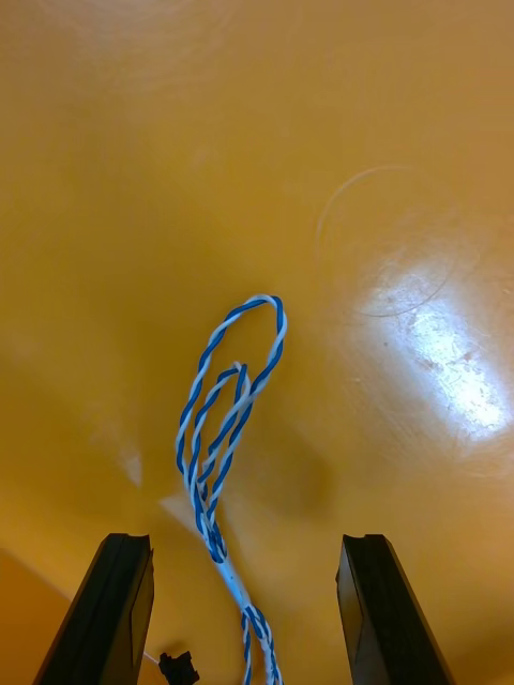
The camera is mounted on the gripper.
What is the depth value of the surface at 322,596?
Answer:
Approximately 128 millimeters
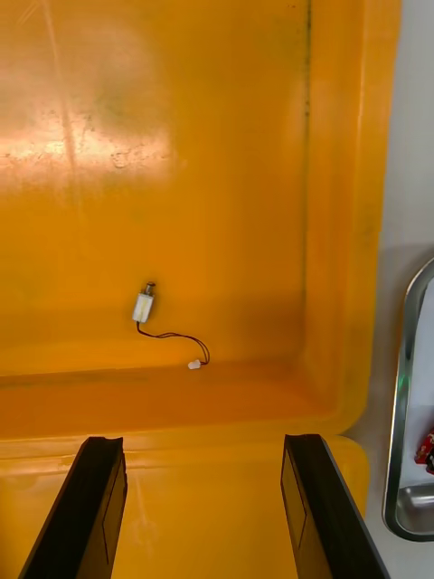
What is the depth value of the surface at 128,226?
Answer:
Approximately 242 millimeters
